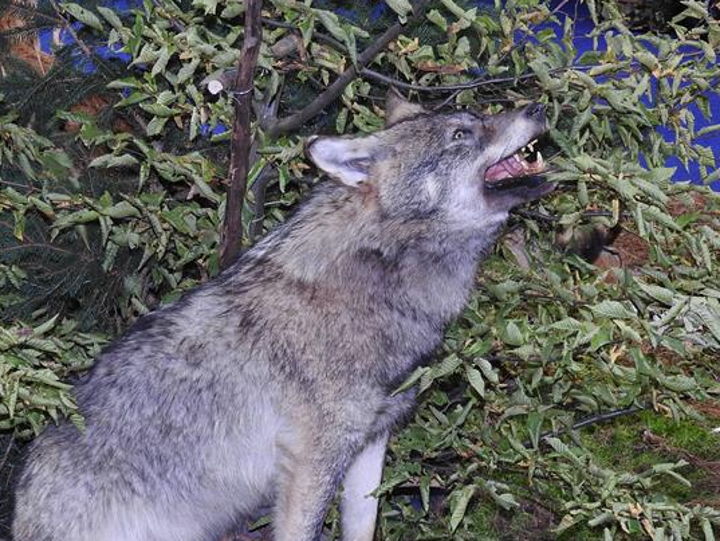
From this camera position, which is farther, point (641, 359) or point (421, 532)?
point (421, 532)

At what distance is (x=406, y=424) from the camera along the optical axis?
16.4ft

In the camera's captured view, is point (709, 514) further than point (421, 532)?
No

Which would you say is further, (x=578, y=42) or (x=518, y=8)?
(x=578, y=42)

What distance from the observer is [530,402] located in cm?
453

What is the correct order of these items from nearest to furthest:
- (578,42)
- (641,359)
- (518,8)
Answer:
(641,359), (518,8), (578,42)

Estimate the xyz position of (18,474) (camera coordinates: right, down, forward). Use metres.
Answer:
(-1.47, 0.88, 4.64)

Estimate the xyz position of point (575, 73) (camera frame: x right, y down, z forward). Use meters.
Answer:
(0.83, -0.76, 4.33)

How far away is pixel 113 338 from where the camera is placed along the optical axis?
5.10 metres

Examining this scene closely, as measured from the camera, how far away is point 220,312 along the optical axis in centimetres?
430

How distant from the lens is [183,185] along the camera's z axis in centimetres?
512

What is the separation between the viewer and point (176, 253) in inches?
199

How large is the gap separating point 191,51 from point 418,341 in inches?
54.9

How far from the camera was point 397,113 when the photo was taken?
4.47 m

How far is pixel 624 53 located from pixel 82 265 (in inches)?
96.4

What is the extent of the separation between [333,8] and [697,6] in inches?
61.6

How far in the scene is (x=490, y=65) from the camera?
4.70m

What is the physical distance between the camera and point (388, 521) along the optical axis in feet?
17.0

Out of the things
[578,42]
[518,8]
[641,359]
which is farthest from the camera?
[578,42]

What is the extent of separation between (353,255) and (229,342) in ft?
1.92

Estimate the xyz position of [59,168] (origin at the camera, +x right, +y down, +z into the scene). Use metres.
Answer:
(-1.29, -0.44, 4.67)

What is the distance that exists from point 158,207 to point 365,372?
1.21 meters

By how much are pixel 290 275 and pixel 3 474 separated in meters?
1.91
